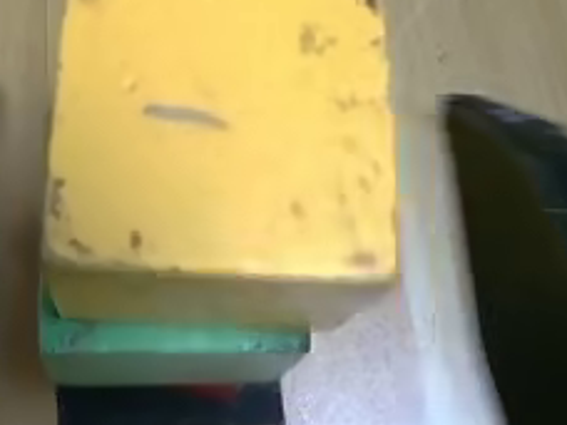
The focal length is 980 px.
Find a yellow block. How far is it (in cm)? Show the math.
Location: (220, 192)
Endpoints: (50, 147), (394, 147)
Span in pixels = 394 − 50 = 344 px
Physical span ≈ 3.7 cm
Distance = focal length × physical span ÷ span in pixels = 980 × 3.7 ÷ 344 = 10.5 cm
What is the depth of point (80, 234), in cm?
10.0
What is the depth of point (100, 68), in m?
0.109
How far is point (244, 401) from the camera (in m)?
0.212
